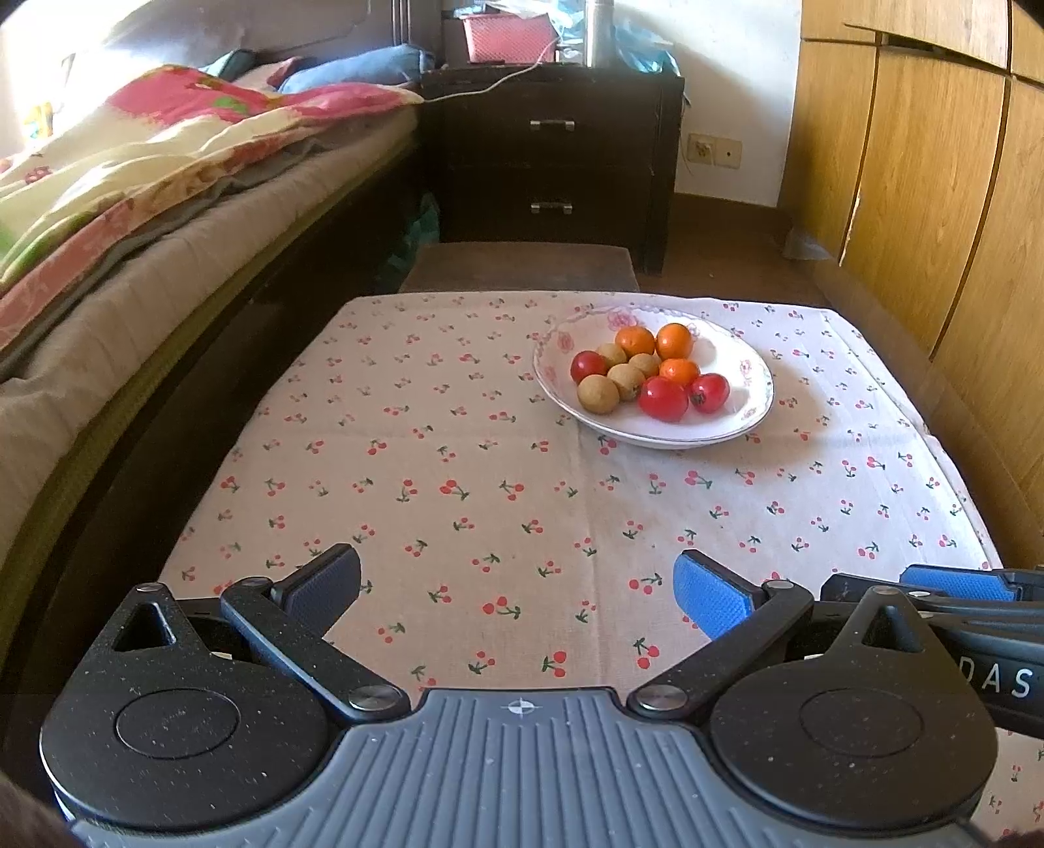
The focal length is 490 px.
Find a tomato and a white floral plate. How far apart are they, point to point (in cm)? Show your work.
Tomato: at (661, 398), depth ~ 32.7 cm
White floral plate: at (719, 351), depth ~ 38.6 cm
Gap in the image plane ~ 8.5 cm
Depth gap = 38.6 - 32.7 = 5.9 cm
Total distance = sqrt(gap in the image plane**2 + depth gap**2) = sqrt(8.5**2 + 5.9**2) = 10.3 cm
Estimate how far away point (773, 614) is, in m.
0.08
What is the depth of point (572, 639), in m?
0.23
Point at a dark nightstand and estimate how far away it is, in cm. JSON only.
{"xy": [567, 151], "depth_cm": 89.0}
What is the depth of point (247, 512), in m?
0.28
